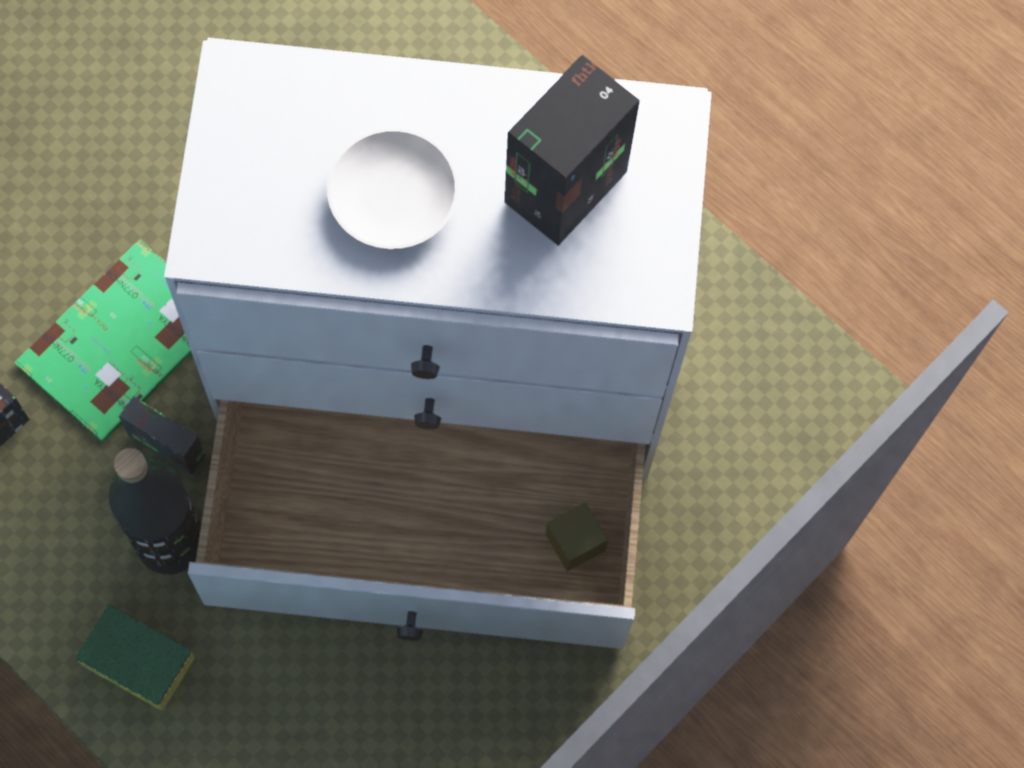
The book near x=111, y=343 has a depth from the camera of 2.39 meters.
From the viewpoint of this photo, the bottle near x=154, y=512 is 2.13 meters away.
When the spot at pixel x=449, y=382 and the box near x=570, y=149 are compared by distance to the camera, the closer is the box near x=570, y=149.
